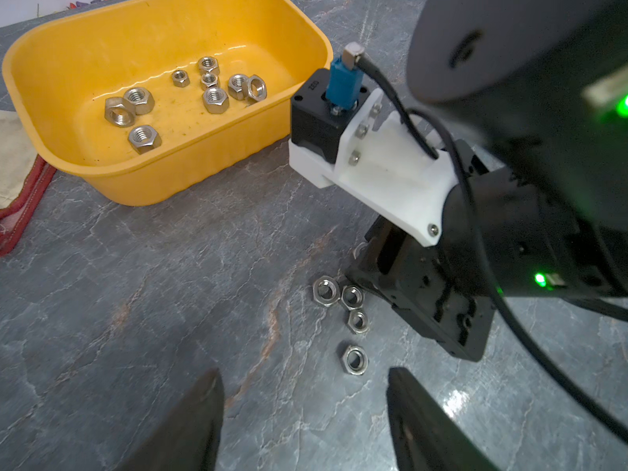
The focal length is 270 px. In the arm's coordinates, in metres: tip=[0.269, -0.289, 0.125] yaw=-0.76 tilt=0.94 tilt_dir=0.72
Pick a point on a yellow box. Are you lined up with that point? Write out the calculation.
Yellow box: pixel (166, 174)
Where the gripper would land if it went straight down: (285, 378)
Error right in the image ≈ -0.096 m
Error up in the image ≈ 0.131 m
Image right, in the arm's axes = (cos(yaw), sin(yaw)) = (cos(-0.76), sin(-0.76)) = (0.725, -0.689)
Image up, in the arm's axes = (-sin(yaw), cos(yaw)) = (0.689, 0.725)
Move = error right × image right + error up × image up = -0.096 × (0.725, -0.689) + 0.131 × (0.689, 0.725) = (0.021, 0.161) m
Goal = tip + move = (0.269, -0.289) + (0.021, 0.161) = (0.290, -0.128) m
Distance to move = √(0.021² + 0.161²) = 0.162 m
Lined up (within 0.02 m)? 0.162 ≥ 0.02, so no
